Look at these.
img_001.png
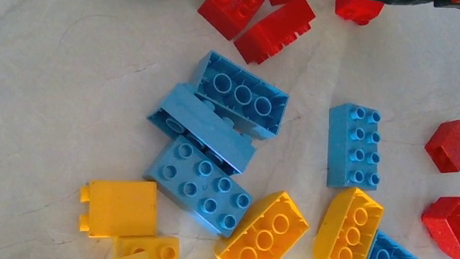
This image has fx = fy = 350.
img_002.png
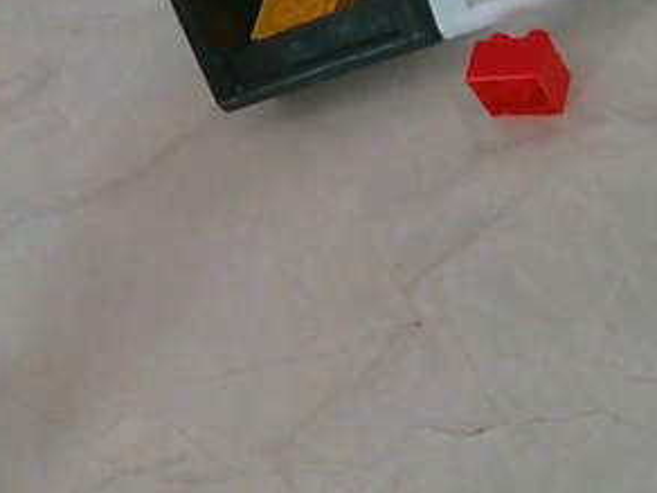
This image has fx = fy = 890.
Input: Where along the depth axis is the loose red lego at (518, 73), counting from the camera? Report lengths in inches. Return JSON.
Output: {"answer_in": 13.8}
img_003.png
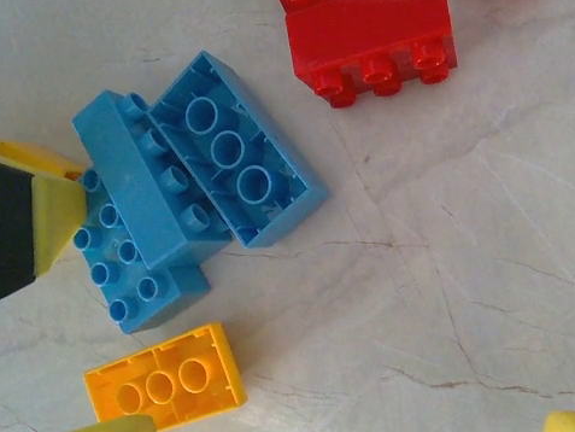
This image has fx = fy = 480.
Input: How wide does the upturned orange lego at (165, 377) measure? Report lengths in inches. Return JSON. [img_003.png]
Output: {"answer_in": 1.2}
